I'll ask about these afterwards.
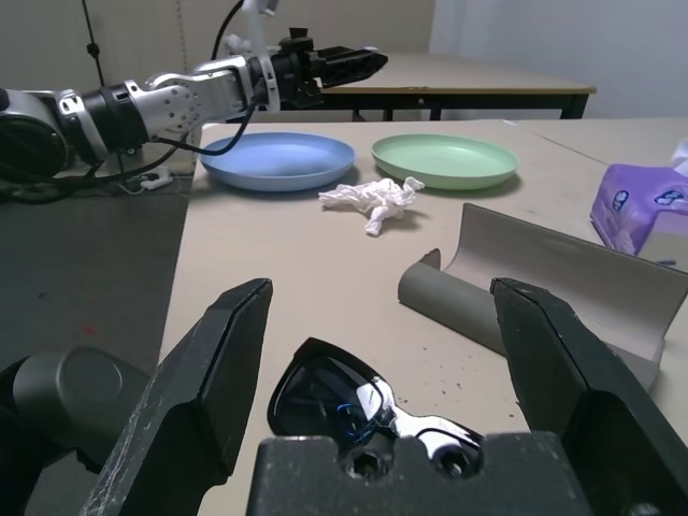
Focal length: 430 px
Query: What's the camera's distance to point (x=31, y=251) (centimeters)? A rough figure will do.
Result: Approx. 182 cm.
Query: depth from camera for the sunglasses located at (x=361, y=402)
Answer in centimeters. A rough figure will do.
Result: Approx. 20 cm.
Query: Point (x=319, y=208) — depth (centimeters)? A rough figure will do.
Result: Approx. 44 cm.
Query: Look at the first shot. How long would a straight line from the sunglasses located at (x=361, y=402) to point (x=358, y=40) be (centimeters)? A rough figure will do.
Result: Approx. 278 cm.
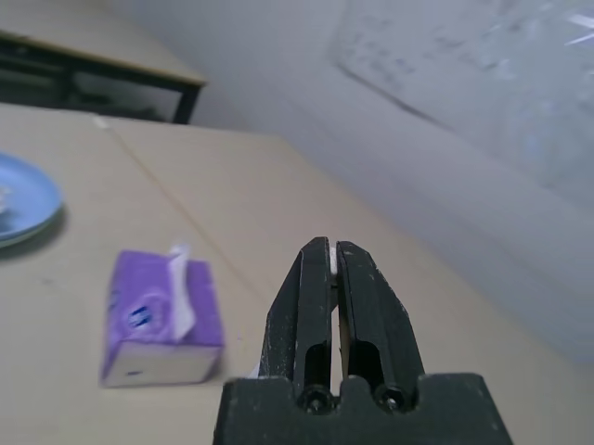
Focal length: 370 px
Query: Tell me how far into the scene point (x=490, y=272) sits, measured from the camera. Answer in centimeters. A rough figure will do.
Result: Approx. 130 cm.
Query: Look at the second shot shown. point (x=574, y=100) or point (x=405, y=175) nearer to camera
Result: Point (x=574, y=100).
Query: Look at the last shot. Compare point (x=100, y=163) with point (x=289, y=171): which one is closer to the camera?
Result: Point (x=100, y=163).
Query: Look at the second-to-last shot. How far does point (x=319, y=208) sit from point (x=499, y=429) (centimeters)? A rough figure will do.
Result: Approx. 28 cm.
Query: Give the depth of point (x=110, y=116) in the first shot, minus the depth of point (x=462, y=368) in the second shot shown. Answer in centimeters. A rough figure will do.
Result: -22 cm.
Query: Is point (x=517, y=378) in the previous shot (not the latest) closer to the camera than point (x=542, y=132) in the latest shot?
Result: Yes.
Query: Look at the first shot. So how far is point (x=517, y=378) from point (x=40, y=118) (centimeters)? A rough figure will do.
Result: Approx. 41 cm.
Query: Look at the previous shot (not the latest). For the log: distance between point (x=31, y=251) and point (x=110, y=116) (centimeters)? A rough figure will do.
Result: Approx. 183 cm.
